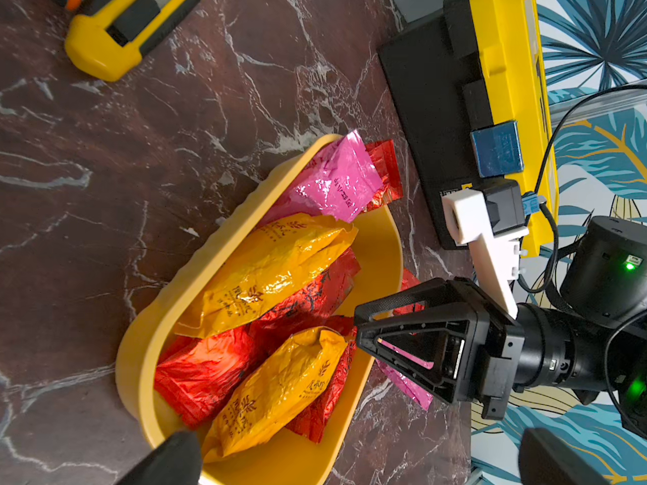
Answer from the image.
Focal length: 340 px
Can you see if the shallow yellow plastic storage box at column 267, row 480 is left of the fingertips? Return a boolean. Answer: true
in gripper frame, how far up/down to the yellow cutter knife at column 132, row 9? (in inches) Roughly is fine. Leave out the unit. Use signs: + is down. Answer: -5
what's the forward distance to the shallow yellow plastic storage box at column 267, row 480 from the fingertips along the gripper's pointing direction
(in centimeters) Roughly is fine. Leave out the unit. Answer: 8
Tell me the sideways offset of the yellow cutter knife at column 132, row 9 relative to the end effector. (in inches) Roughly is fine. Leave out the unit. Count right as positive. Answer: -5
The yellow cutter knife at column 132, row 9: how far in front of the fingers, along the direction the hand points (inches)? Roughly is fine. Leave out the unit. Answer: 7
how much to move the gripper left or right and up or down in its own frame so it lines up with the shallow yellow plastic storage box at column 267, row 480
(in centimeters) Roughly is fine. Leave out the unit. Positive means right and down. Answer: -6, 14
